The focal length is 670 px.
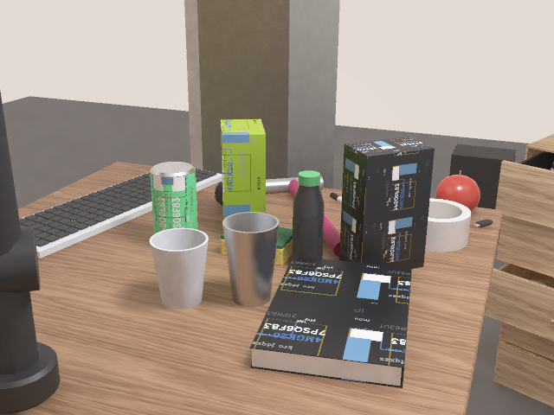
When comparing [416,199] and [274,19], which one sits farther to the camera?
[274,19]

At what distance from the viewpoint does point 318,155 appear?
259.9cm

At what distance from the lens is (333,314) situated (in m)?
0.782

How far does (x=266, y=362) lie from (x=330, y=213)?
0.474m

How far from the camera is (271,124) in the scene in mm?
2246

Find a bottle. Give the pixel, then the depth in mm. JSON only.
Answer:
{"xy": [308, 217], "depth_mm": 916}

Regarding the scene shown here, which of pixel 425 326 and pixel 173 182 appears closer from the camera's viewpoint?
pixel 425 326

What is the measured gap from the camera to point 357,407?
0.663 meters

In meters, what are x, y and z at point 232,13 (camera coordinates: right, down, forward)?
(-0.143, -0.624, 2.166)

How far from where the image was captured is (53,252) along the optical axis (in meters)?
0.992

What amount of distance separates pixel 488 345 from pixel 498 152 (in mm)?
1254

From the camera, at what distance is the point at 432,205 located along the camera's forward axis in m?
1.077

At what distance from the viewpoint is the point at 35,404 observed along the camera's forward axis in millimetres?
656

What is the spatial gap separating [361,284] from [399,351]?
15.6 centimetres

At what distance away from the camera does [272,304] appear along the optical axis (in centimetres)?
80.3

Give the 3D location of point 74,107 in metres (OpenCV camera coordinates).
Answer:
(-1.878, -0.929, 6.265)

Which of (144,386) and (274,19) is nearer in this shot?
(144,386)

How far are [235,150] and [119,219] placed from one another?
23.8 cm
